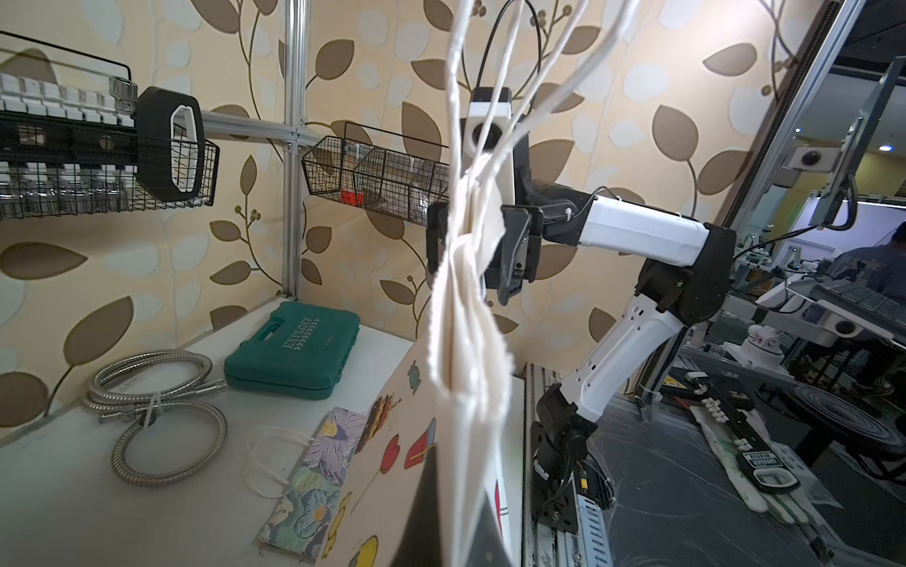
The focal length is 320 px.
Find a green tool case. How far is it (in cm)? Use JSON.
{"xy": [290, 361], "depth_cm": 58.9}
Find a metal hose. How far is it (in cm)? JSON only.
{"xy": [127, 406], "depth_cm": 47.0}
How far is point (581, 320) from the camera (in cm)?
80.3
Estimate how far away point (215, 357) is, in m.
0.632
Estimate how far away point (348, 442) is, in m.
0.528
